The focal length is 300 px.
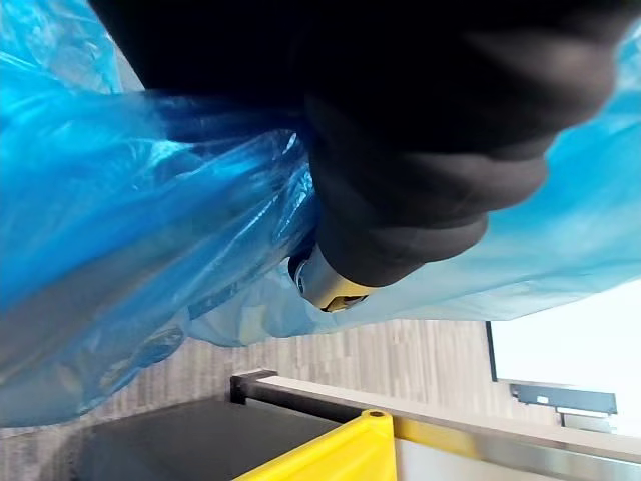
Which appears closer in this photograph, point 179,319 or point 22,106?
point 22,106

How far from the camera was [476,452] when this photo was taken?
401 mm

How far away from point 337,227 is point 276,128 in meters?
0.034

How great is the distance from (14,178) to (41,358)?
76 millimetres

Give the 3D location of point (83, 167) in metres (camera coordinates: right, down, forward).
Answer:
(-0.066, -0.022, 0.082)

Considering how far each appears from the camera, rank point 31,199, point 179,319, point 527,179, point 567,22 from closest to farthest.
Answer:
point 567,22 < point 527,179 < point 31,199 < point 179,319

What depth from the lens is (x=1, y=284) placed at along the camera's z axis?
0.084 meters

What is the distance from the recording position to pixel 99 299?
0.102 metres

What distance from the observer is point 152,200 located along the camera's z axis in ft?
0.280

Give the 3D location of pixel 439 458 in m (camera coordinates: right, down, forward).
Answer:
(0.158, 0.295, 0.430)

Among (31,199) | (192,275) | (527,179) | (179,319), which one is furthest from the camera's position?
(179,319)

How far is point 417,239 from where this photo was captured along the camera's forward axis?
0.072 metres

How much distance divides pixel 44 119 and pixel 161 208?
0.118 ft

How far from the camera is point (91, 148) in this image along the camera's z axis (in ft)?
0.264

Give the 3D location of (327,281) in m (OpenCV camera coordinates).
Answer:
(0.000, 0.011, 0.109)

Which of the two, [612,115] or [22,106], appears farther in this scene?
[612,115]

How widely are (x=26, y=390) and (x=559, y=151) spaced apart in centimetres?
25.6

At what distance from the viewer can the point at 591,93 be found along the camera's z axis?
4.6cm

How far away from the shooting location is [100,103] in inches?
3.14

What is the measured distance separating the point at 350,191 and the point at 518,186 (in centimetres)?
3.4

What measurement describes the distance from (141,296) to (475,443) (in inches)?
18.17

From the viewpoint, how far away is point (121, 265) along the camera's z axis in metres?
0.096

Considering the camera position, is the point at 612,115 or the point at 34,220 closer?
the point at 34,220
